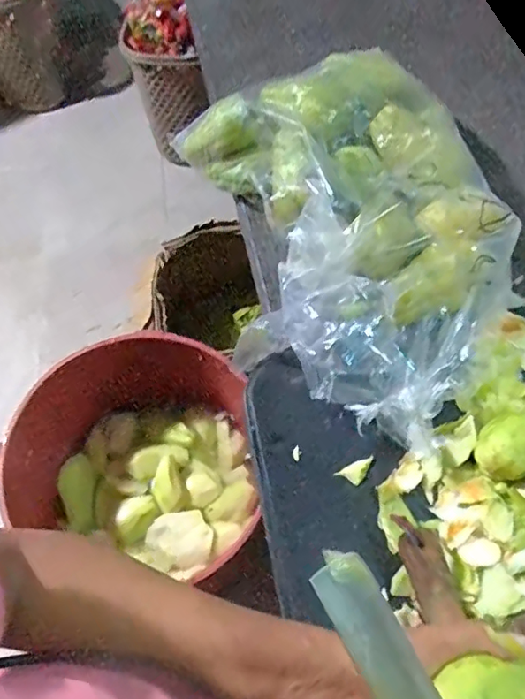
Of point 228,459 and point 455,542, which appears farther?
point 228,459

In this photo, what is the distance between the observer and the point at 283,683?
317mm

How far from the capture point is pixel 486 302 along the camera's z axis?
66.9 centimetres

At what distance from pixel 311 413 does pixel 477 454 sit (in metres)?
0.19

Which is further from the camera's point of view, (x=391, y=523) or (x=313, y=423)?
(x=313, y=423)

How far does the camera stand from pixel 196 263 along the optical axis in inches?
56.91

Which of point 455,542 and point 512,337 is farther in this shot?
point 512,337

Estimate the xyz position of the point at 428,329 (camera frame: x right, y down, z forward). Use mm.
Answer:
(199, -24, 658)

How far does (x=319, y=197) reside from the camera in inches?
26.77

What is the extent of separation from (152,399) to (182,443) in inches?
4.30

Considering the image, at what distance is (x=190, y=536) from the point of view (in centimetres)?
99.2

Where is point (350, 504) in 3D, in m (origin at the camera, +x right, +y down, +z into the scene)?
(0.104, 0.183, 0.633)

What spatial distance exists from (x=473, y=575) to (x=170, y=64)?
1.73 meters

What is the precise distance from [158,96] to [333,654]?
1.89 meters

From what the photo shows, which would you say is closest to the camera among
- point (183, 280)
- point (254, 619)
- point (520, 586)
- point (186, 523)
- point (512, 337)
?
point (254, 619)

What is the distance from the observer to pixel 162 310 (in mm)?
1310

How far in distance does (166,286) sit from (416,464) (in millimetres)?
970

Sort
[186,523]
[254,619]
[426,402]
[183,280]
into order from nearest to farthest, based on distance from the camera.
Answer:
[254,619] → [426,402] → [186,523] → [183,280]

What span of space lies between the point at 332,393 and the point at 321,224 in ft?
0.71

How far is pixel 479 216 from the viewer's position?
2.360 feet

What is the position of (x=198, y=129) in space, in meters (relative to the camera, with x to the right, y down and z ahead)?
(-0.100, -0.341, 0.858)

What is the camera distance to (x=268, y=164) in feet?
2.61

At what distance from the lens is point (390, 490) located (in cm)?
62.4
